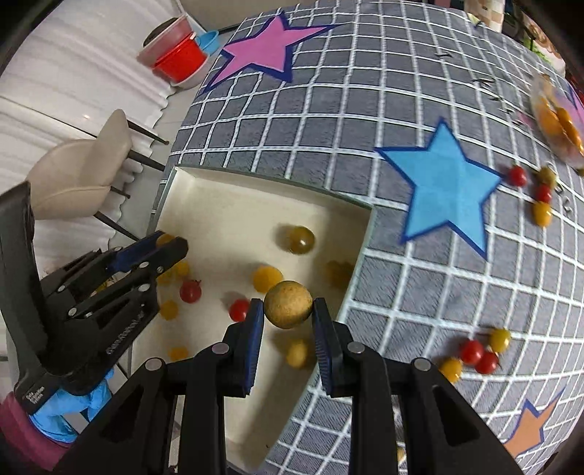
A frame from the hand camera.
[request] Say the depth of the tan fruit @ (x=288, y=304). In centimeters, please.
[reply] Around 11.0 cm.
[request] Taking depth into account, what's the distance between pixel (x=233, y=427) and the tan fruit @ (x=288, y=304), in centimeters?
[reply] Roughly 20.3 cm.
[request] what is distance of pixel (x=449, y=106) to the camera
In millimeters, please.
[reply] The depth is 149 mm.
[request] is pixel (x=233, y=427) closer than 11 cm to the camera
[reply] no
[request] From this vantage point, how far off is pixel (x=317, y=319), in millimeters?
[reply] The depth is 100 mm.
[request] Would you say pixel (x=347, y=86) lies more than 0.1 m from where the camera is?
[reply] yes
